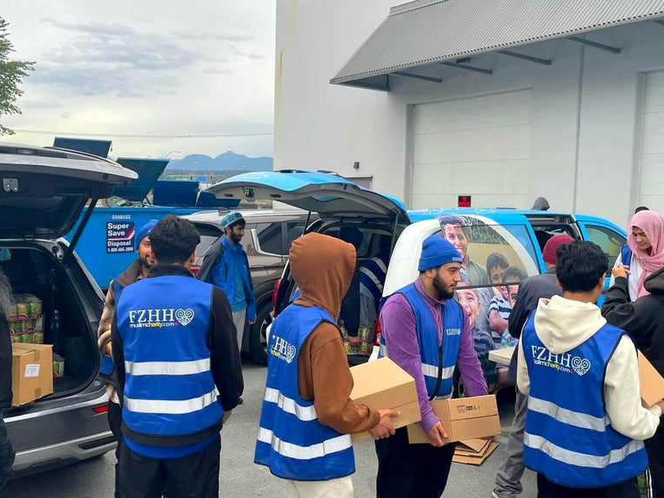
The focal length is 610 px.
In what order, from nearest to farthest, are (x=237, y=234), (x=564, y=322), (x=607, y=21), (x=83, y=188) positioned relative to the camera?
(x=564, y=322)
(x=83, y=188)
(x=237, y=234)
(x=607, y=21)

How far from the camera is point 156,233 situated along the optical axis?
2.77 metres

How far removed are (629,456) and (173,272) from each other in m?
2.09

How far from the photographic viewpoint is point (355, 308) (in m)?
5.42

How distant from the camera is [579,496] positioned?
258 centimetres

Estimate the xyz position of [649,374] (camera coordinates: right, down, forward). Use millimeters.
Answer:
(1351, 535, 2592)

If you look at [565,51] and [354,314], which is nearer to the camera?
[354,314]

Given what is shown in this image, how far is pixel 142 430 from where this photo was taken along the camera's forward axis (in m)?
2.65

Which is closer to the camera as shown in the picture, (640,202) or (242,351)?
(242,351)

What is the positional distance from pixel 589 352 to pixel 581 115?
9.10 meters

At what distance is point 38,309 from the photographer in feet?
14.3

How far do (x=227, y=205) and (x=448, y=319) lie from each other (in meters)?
9.96

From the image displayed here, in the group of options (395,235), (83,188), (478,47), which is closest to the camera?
(83,188)

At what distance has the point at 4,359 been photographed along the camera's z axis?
10.6 feet

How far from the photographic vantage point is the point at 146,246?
3.85 meters

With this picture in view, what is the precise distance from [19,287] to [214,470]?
261 cm

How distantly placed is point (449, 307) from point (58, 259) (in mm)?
2772

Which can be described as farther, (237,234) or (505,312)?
(237,234)

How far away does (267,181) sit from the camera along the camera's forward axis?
4.10 m

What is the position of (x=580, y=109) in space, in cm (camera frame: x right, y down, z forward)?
(427, -240, 1049)

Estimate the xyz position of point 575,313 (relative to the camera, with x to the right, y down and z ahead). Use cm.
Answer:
(98, 26, 245)

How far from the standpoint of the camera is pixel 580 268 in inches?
100

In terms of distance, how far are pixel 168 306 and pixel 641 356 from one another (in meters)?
2.05
